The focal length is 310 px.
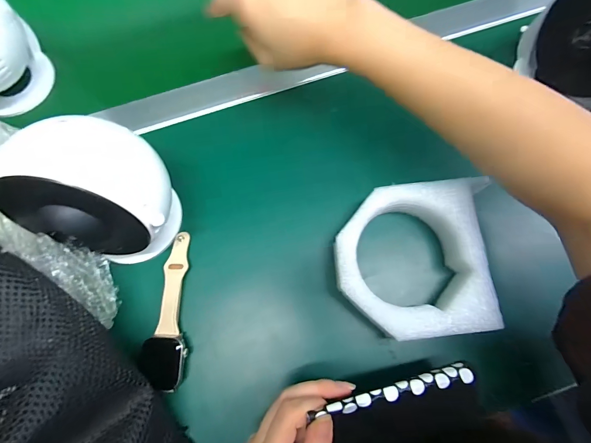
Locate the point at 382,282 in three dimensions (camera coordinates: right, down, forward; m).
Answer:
(0.083, 0.059, 0.301)

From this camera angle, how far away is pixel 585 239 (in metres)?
0.188

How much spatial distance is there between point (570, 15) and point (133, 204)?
1.230 ft

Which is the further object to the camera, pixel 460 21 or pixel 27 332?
pixel 460 21

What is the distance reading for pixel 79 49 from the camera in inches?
29.23

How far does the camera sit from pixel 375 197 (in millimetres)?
263

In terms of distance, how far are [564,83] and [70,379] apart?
0.464 meters

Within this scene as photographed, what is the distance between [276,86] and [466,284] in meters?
0.280

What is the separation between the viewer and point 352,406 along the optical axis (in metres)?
0.191

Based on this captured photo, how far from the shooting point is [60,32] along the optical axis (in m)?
0.700

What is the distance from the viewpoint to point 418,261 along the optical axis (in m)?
0.295

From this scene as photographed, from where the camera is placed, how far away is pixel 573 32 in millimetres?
261

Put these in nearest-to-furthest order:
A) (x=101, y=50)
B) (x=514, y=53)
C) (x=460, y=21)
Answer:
(x=514, y=53), (x=460, y=21), (x=101, y=50)

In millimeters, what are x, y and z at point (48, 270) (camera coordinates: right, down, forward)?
(-190, 38, 241)

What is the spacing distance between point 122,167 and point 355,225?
0.177m

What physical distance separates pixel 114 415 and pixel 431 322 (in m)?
0.236

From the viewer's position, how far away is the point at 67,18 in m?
0.698

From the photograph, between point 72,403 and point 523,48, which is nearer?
point 72,403

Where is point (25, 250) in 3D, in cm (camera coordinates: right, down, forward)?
(-20.0, 2.1, 23.3)

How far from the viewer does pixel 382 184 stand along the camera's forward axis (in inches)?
13.73

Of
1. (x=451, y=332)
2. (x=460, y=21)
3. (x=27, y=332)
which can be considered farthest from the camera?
(x=460, y=21)

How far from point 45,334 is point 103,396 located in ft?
0.187

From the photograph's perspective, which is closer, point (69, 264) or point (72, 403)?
point (72, 403)
